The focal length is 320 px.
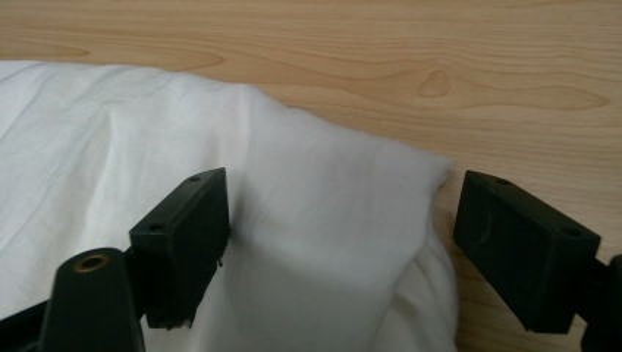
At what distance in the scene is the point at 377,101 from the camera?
0.14m

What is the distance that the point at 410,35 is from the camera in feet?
0.48

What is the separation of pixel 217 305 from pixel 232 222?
26mm

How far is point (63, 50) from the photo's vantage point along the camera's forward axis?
7.94 inches

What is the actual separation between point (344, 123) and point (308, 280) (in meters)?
0.07

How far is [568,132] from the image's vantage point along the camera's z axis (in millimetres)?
114

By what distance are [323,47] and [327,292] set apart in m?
0.12

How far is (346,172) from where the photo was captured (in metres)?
0.10

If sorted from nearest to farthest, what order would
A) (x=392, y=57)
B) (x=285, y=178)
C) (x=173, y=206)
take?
1. (x=173, y=206)
2. (x=285, y=178)
3. (x=392, y=57)

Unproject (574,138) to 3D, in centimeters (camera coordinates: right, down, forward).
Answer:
(9.4, -1.3, 11.2)

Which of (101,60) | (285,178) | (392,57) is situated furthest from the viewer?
(101,60)

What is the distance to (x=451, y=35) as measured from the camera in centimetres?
14.3

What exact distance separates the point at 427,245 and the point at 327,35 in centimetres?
11.7

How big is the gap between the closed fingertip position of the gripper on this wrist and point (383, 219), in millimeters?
24

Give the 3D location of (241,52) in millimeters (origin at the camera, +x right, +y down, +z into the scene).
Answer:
(-36, -65, 168)

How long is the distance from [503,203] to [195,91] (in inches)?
5.30

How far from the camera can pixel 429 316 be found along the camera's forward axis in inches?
3.77

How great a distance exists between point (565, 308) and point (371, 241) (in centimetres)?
4.4

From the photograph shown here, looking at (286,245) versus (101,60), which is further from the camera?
(101,60)

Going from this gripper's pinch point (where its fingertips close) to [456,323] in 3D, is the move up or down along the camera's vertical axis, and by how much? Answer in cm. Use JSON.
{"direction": "down", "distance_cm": 3.9}

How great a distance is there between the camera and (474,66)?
0.439 ft

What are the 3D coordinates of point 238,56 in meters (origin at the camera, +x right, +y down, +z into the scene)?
(-0.038, -0.062, 0.167)

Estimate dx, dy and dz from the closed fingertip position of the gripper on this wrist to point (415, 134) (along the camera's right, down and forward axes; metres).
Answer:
(0.033, -0.023, 0.014)

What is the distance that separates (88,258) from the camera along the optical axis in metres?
0.07

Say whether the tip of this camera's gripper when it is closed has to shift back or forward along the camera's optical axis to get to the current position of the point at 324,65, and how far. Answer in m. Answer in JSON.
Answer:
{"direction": "forward", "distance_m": 0.039}

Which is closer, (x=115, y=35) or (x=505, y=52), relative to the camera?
(x=505, y=52)
